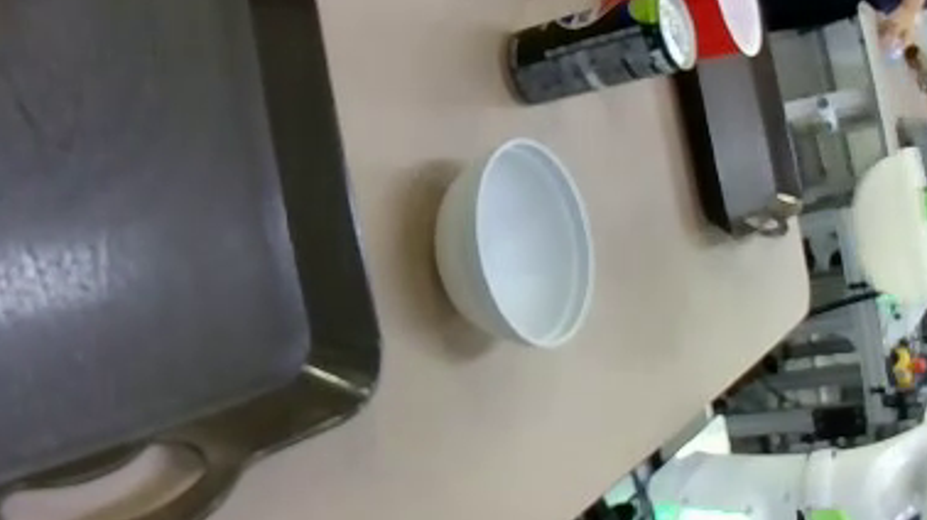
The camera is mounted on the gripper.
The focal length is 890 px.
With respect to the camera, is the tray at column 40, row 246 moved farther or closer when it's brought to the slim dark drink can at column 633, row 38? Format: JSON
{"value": "farther"}
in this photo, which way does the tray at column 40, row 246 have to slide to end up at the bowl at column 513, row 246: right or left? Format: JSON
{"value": "right"}
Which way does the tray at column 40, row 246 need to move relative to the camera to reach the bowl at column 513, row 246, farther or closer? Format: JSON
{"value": "farther"}
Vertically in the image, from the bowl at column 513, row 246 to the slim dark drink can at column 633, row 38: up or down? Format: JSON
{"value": "up"}
